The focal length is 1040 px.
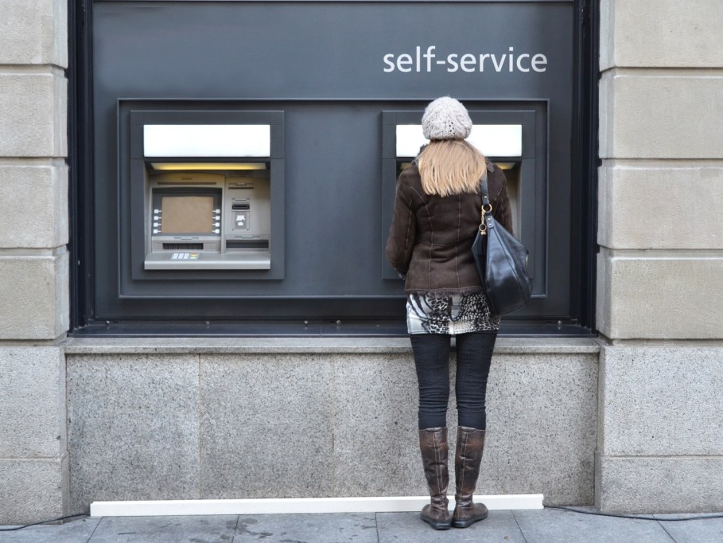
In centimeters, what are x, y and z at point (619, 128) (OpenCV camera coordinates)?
(128, -71, 516)

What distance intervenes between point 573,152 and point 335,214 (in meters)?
1.34

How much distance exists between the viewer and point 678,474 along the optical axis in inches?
207

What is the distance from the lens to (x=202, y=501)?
5369 mm

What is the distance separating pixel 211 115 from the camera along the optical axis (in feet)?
17.9

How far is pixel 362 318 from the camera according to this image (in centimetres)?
568

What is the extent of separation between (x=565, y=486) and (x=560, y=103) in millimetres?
2034

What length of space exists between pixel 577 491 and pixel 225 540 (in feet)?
6.04

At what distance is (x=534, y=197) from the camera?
18.2 ft

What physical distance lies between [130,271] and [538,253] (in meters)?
2.20

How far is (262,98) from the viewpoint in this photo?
18.2 ft

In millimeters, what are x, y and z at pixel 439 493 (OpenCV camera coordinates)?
(378, 1075, 5032)

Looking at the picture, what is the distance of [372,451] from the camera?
17.6 feet

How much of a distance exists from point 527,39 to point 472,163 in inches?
44.3

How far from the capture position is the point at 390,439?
5375mm

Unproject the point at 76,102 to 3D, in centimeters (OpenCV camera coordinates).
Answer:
(-150, -89, 545)

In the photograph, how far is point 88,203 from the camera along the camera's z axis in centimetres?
555

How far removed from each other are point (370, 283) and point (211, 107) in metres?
1.27
